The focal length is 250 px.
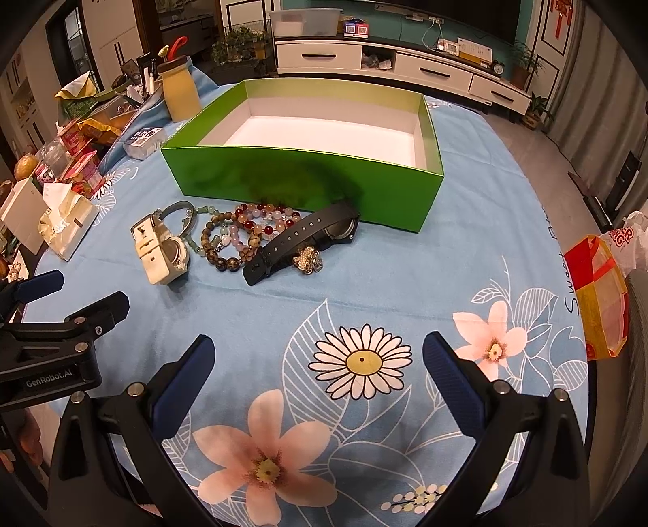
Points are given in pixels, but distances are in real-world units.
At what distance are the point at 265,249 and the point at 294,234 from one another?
0.089ft

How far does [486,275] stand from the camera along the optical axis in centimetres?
20.7

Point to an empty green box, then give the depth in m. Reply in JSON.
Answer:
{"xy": [307, 178], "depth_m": 0.206}

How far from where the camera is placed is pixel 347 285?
0.20 metres

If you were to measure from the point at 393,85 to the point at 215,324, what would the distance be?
6.464 feet

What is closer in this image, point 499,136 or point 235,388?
point 235,388

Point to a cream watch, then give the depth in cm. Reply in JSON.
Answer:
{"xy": [160, 253], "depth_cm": 16.2}

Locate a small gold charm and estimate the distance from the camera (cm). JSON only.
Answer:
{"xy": [308, 259], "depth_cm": 20.1}

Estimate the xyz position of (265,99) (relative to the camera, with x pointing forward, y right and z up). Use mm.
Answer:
(327, -87, 261)

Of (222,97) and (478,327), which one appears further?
(222,97)

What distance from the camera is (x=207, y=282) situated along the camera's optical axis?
205 mm

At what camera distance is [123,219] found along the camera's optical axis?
25.0 centimetres

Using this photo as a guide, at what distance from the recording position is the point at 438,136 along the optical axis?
33.4 centimetres

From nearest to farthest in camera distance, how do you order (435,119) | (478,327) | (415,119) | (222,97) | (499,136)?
(478,327) → (222,97) → (415,119) → (435,119) → (499,136)

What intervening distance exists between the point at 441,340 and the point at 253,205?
21.4cm

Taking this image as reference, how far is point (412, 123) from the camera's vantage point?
12.18 inches

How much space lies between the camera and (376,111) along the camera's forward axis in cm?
31.2

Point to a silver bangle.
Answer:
(182, 213)

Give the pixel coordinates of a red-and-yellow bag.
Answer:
[599,295]

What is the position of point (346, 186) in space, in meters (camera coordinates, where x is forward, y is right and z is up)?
(0.204, 0.022, 0.066)

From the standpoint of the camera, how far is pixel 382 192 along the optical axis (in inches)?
7.85

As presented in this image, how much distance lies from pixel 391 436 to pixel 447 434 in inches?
1.83

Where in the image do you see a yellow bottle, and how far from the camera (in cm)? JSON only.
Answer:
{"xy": [180, 91], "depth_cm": 33.9}
